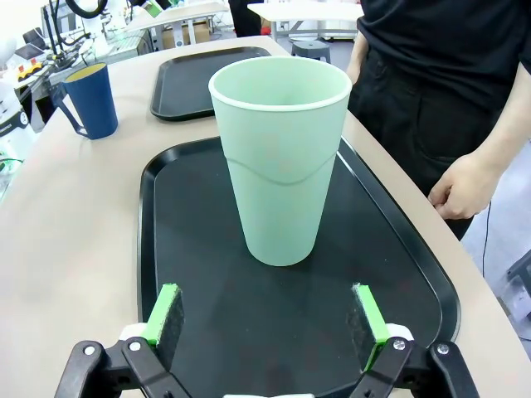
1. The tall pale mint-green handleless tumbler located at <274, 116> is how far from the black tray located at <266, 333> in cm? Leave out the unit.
16.7
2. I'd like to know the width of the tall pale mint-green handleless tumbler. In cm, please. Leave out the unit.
7.4
